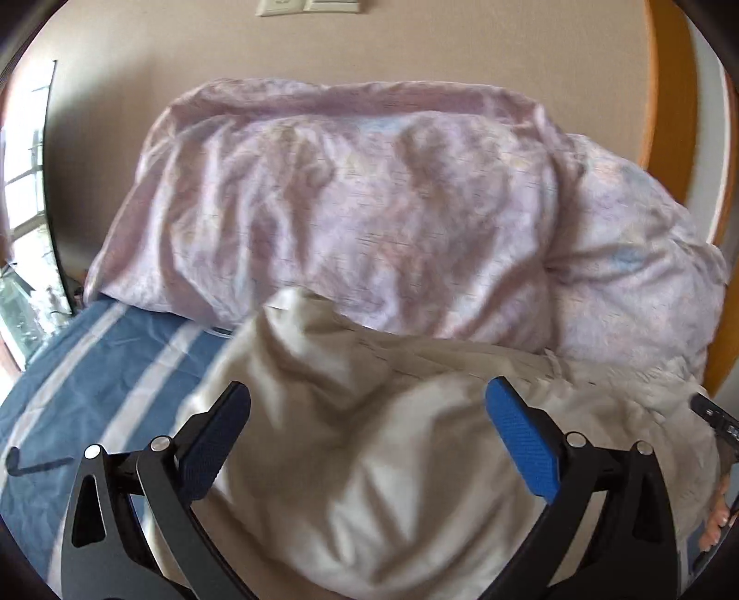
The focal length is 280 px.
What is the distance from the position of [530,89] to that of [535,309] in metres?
0.320

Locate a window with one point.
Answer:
(23, 231)

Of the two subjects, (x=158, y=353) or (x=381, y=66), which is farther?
(x=381, y=66)

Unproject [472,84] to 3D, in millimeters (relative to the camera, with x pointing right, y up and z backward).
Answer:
(118, 244, -239)

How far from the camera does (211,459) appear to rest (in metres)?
0.071

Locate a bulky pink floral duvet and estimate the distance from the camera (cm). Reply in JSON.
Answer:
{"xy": [370, 208], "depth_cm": 24.3}

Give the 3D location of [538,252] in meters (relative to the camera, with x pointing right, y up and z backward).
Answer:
(0.177, 0.049, -0.257)

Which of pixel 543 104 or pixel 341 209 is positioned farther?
pixel 543 104

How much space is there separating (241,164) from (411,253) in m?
0.195

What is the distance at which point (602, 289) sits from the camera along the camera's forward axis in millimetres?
282

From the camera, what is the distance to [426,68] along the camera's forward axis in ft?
0.957

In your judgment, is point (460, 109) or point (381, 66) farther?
point (381, 66)

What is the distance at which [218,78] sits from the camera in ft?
1.036

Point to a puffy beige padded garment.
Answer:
[416, 443]

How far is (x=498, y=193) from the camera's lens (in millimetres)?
249

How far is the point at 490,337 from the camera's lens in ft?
0.832

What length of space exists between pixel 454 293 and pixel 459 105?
0.696 ft

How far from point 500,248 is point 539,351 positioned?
0.414 ft

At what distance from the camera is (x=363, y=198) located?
244 mm

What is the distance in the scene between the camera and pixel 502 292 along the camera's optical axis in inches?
9.96
